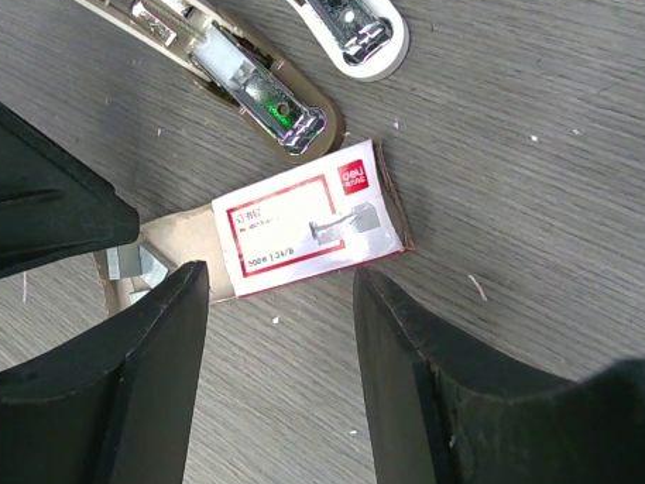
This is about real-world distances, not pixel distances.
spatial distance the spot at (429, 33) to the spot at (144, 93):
12.4 centimeters
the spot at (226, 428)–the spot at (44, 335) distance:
11.0 centimeters
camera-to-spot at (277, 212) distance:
20.0 centimeters
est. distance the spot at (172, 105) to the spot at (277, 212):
7.3 centimeters
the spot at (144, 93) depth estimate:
23.5 centimeters
